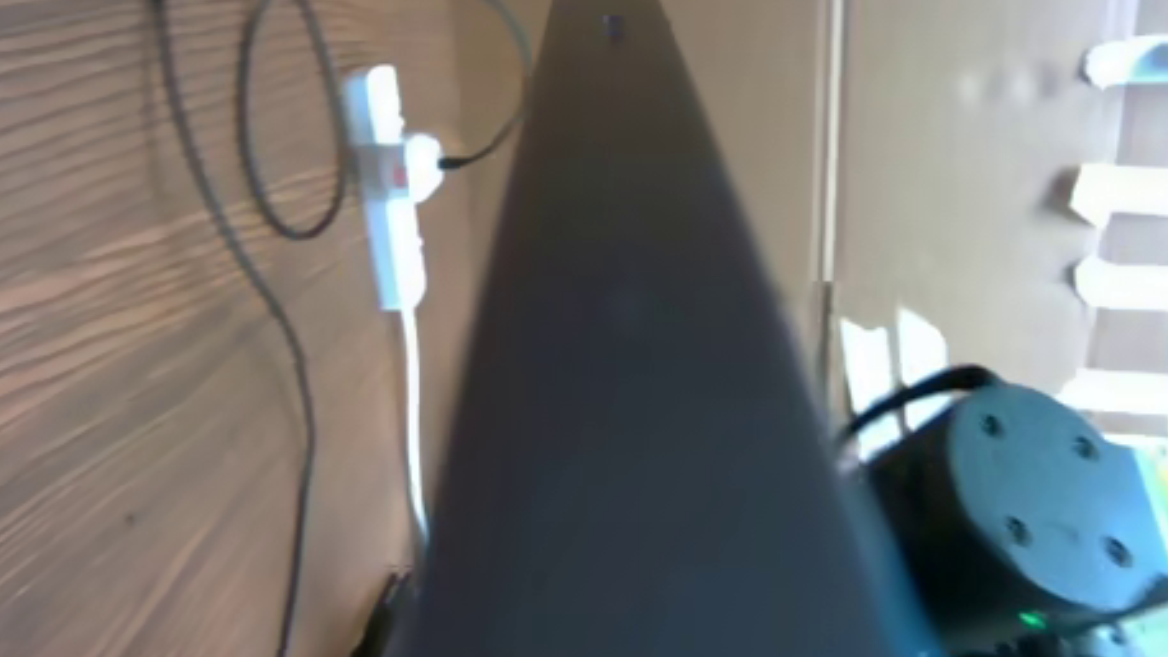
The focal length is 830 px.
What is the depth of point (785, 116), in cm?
96.3
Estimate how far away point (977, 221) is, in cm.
96.8
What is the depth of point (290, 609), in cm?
54.1
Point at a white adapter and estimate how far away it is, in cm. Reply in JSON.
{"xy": [397, 159], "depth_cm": 65.8}
